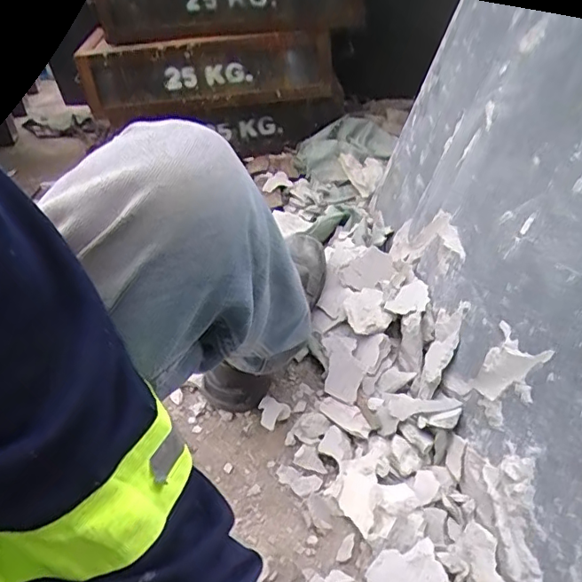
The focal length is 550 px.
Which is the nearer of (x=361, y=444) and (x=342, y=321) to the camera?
(x=361, y=444)

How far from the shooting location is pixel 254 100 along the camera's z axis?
121.0 centimetres

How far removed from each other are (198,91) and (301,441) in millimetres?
840

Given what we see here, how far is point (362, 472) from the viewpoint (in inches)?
23.51

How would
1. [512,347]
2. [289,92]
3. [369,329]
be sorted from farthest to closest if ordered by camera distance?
1. [289,92]
2. [369,329]
3. [512,347]

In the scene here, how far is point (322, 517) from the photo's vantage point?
578 millimetres

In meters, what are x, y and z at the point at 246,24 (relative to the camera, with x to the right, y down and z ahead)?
(-0.093, -0.551, 1.133)

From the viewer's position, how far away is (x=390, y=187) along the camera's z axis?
1.010 metres

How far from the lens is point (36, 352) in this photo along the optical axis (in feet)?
0.723

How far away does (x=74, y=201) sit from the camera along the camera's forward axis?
273 mm

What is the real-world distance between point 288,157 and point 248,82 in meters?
0.178

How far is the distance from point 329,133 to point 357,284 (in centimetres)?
56.7

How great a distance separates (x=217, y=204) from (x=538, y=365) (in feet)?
1.232

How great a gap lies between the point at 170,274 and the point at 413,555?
393 millimetres

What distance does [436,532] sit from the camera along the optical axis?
0.558 metres

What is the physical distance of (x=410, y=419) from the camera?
25.52 inches

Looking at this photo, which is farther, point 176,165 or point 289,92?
point 289,92

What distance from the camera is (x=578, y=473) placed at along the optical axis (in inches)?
17.60

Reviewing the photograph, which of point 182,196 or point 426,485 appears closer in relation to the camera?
point 182,196

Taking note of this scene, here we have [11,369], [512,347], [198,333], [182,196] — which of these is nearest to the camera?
[11,369]

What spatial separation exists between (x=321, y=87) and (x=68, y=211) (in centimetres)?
104.7

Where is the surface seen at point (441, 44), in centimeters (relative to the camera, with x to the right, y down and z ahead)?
(25.2, -41.2, 91.8)

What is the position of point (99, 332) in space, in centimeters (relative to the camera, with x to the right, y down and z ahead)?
(-8.5, 1.8, 24.3)
